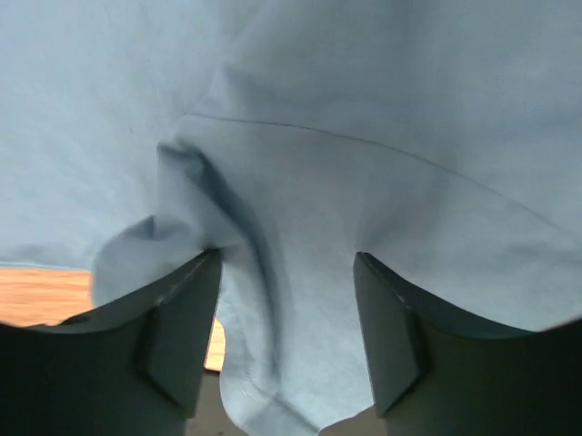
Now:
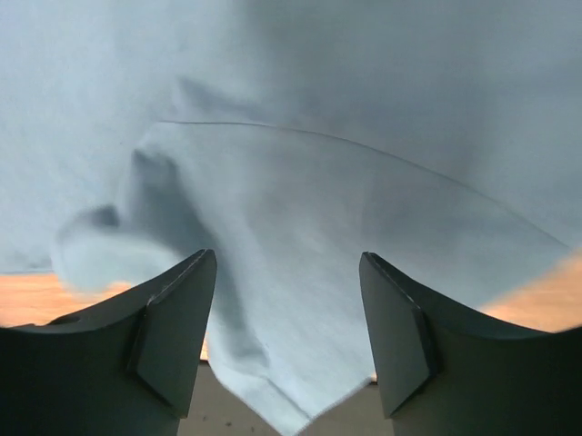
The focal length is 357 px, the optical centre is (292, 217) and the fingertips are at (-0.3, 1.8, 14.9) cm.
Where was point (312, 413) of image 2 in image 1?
[321, 426]
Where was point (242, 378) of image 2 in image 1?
[246, 400]
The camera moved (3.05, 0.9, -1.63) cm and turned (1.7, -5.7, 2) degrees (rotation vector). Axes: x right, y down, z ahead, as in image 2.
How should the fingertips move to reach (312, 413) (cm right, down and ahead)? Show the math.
Match in image 1: (321, 426)
Lens distortion: small
Corrected for the turn = (321, 426) rotated by (-1.7, 5.7, -2) degrees = (366, 442)
Disparity in x = 366 - 312 = 54 px
Pixels from centre = 366 - 292 = 74 px
Depth = (focal length * move right - pixels from centre * move ahead) / disparity = (357 * 3.05 - 74 * (-1.63)) / 54 = (1088.85 - (-120.62)) / 54 = 1209.47 / 54 = 22.4 cm
Right of the camera = (x - centre x) * depth / focal length = (312 - 292) * 22.4 / 357 = 1.3 cm
Down from the camera = (y - centre y) * depth / focal length = (413 - 217) * 22.4 / 357 = 12.3 cm
From the fingertips = (right, down, depth) - fingertips = (1.3, 12.3, 22.4) - (-0.3, 1.8, 14.9) = (1.6, 10.5, 7.5) cm
Between the fingers? no
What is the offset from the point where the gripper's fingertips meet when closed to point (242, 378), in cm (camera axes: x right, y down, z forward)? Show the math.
Match in image 1: (246, 400)
Lens distortion: small
Corrected for the turn = (246, 400) rotated by (-1.7, 5.7, -2) degrees = (288, 413)
Disparity in x = 288 - 242 = 46 px
Pixels from centre = 288 - 292 = -4 px
Depth = (focal length * move right - pixels from centre * move ahead) / disparity = (357 * 3.05 - (-4) * (-1.63)) / 46 = (1088.85 - 6.52) / 46 = 1082.33 / 46 = 23.5 cm
Right of the camera = (x - centre x) * depth / focal length = (242 - 292) * 23.5 / 357 = -3.3 cm
Down from the camera = (y - centre y) * depth / focal length = (378 - 217) * 23.5 / 357 = 10.6 cm
From the fingertips = (right, down, depth) - fingertips = (-3.3, 10.6, 23.5) - (-0.3, 1.8, 14.9) = (-3.0, 8.8, 8.6) cm
Between the fingers? no
